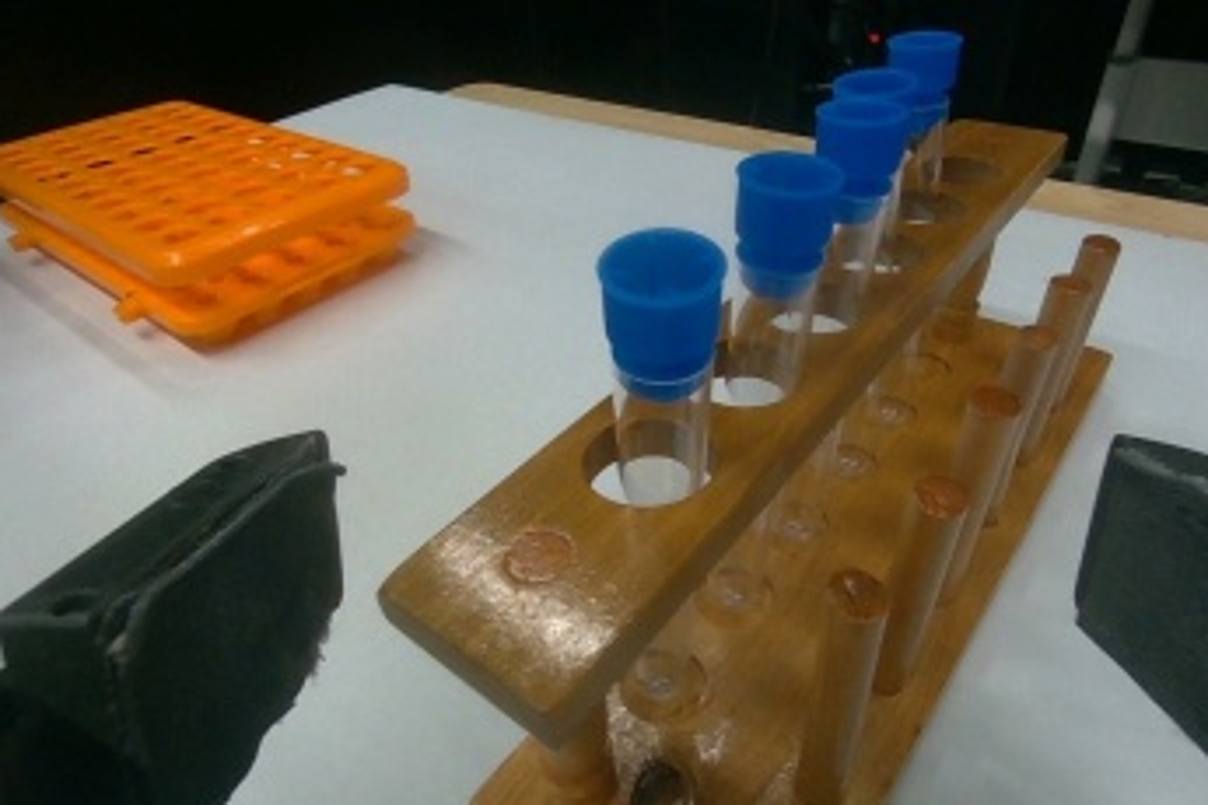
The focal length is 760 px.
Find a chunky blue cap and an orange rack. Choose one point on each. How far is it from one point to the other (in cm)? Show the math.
Chunky blue cap: at (859, 124), depth ≈ 13.2 cm
Orange rack: at (215, 215), depth ≈ 32.7 cm
Gap across the image ≈ 22.2 cm
Depth gap = 32.7 - 13.2 = 19.5 cm
Straight-line distance = √(gap across the image² + depth gap²) = √(22.2² + 19.5²) = 29.5 cm
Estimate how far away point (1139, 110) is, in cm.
143.0
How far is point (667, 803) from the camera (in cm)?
15.1
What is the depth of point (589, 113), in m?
0.622
